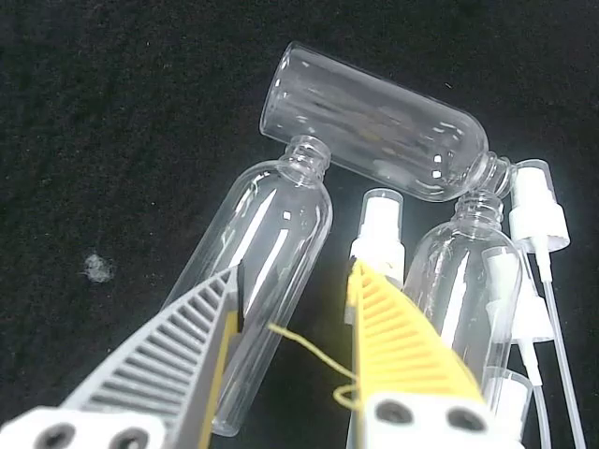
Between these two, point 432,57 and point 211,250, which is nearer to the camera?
point 211,250

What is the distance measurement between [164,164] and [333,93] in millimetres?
81

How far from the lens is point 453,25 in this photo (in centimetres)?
24.7

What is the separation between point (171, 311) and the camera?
104mm

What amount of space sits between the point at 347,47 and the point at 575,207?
14.3 centimetres

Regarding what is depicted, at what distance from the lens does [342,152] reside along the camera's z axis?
0.575 ft

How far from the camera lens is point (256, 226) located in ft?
0.499

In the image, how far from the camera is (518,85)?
238 millimetres

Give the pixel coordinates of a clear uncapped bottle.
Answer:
[272,235]

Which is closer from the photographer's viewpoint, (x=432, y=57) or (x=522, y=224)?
(x=522, y=224)

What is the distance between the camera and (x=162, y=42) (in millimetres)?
213

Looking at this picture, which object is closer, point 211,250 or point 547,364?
point 211,250

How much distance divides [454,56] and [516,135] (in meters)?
0.056

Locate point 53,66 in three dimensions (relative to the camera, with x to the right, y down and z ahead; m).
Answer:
(-0.109, -0.071, 0.199)

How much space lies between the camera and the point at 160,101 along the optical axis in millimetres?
201

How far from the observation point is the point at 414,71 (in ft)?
0.759

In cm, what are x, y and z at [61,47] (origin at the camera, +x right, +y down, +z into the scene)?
(-10.8, -8.2, 20.3)

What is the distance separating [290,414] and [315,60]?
14.2cm
